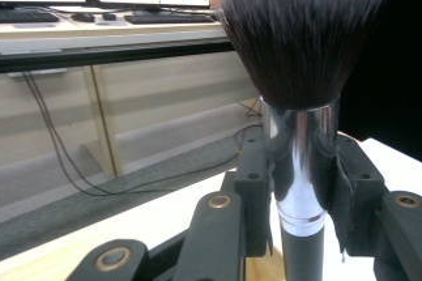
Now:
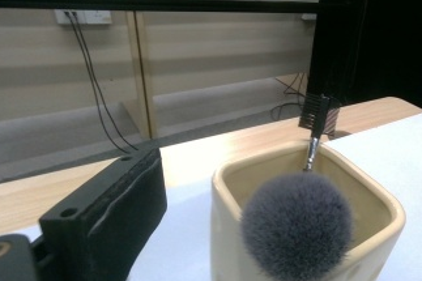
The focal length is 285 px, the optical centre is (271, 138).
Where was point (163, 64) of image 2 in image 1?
[123, 103]
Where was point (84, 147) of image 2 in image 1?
[44, 193]
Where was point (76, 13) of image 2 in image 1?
hidden
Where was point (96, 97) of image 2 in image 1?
[54, 143]
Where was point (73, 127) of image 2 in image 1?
[31, 174]
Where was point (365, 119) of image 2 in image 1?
hidden
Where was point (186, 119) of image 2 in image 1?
[150, 152]
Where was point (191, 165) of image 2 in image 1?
[156, 226]
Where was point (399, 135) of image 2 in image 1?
hidden
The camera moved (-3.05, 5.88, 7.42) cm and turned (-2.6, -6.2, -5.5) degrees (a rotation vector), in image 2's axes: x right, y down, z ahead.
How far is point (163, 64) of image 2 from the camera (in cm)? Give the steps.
Same point in image 1: (123, 103)
Lens distortion: small
Without the rotation = (123, 103) rotated by (2.6, 6.2, 5.5) degrees = (164, 80)
Parallax in y = 80 − 64 = 16 px
Pixels from centre = 80 − 138 = -58 px
Depth = (focal length × move down − pixels from centre × move ahead) / parallax = (285 × 5.88 − (-58) × 7.42) / 16 = (1675.8 − (-430.36)) / 16 = 2106.16 / 16 = 131.6 cm
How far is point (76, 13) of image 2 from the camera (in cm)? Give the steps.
Same point in image 1: hidden, so can't triangulate
Depth ≈ 100.4 cm
